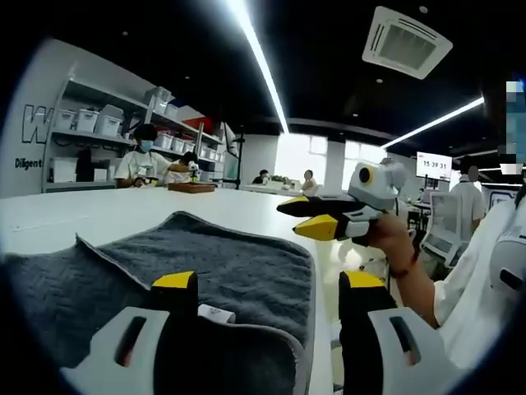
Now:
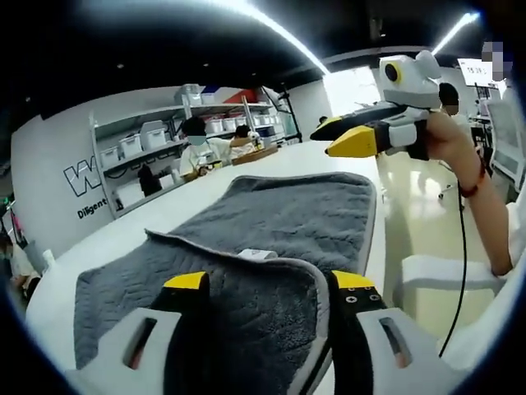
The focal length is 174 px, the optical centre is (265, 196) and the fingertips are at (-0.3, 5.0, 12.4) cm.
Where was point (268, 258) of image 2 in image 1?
[232, 321]
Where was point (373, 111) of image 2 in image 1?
[336, 201]
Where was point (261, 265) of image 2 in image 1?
[230, 329]
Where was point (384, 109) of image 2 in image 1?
[344, 201]
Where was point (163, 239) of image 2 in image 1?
[95, 258]
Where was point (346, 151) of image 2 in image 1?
[310, 232]
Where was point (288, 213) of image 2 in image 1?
[232, 269]
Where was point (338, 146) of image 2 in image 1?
[304, 228]
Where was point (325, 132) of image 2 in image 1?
[290, 207]
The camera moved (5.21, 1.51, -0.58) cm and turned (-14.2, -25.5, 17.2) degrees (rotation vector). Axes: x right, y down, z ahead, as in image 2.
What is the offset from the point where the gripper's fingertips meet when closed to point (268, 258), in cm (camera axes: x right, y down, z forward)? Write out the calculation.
Same point in image 1: (232, 321)
Lens distortion: noticeable, but triangulation still works here
Corrected for the turn = (232, 321) rotated by (14.2, 25.5, -17.2) degrees = (339, 262)
Disparity in x = 339 - 268 = 71 px
Pixels from centre = 339 - 265 = 74 px
Depth = (focal length × move right - pixels from centre × move ahead) / disparity = (174 × 5.21 - 74 × (-0.58)) / 71 = (906.54 - (-42.92)) / 71 = 949.46 / 71 = 13.4 cm
Right of the camera = (x - centre x) × depth / focal length = (268 - 265) × 13.4 / 174 = 0.2 cm
Down from the camera = (y - centre y) × depth / focal length = (258 - 196) × 13.4 / 174 = 4.8 cm
Offset = (right, down, depth) - fingertips = (0.2, 4.8, 13.4) - (-0.3, 5.0, 12.4) = (0.5, -0.2, 1.0) cm
Would closing now pinch that exact spot? maybe
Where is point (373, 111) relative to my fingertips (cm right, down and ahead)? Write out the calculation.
Same point in image 1: (336, 201)
Lens distortion: too large to triangulate
Depth ≈ 16.7 cm
Right of the camera ≈ 13.5 cm
Down from the camera ≈ -10.6 cm
Offset = (right, down, depth) - fingertips = (13.5, -10.6, 16.7) - (-0.3, 5.0, 12.4) = (13.8, -15.6, 4.3) cm
Would closing now pinch that exact spot? no
